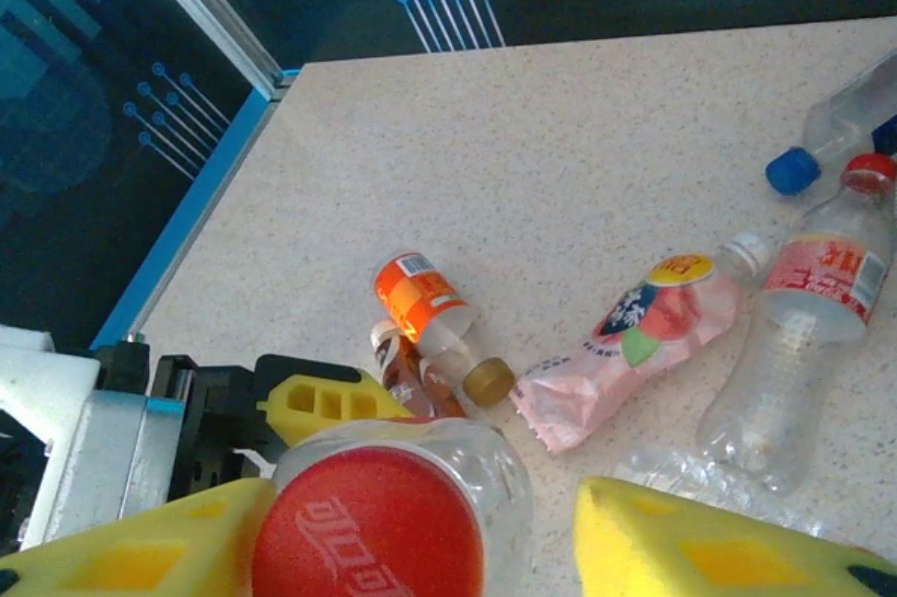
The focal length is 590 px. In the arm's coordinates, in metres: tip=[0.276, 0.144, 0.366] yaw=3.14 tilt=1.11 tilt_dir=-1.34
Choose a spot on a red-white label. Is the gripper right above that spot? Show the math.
Red-white label: pixel (831, 267)
Where the gripper would land: (425, 507)
Gap right in the picture: about 0.145 m
Gap up in the picture: about 0.191 m
Picture right, in the arm's axes = (cos(yaw), sin(yaw)) = (cos(3.14), sin(3.14)) = (-1.000, 0.002)
Picture up, in the arm's axes = (-sin(yaw), cos(yaw)) = (-0.002, -1.000)
Move = gap right * picture right + gap up * picture up = 0.145 * (-1.000, 0.002) + 0.191 * (-0.002, -1.000) = (-0.145, -0.191) m
Target = tip + move = (0.276, 0.144) + (-0.145, -0.191) = (0.131, -0.047) m
Length of the move = sqrt((-0.145)^2 + (-0.191)^2) = 0.240 m
Lined up (within 0.02 m)? 0.240 >= 0.02, so no
